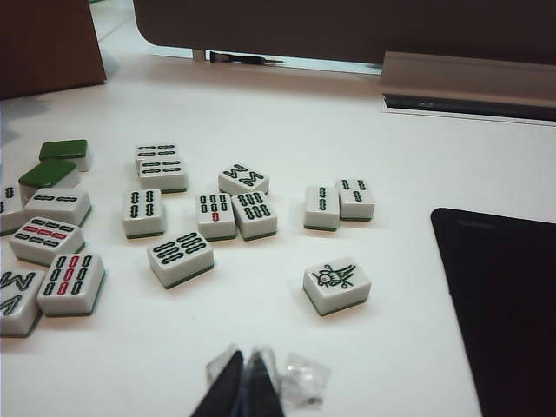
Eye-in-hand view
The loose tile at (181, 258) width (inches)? 1.8
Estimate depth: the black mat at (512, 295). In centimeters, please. 32.6
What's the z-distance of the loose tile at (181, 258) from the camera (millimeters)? 307
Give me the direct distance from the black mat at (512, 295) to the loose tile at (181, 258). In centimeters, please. 27.0
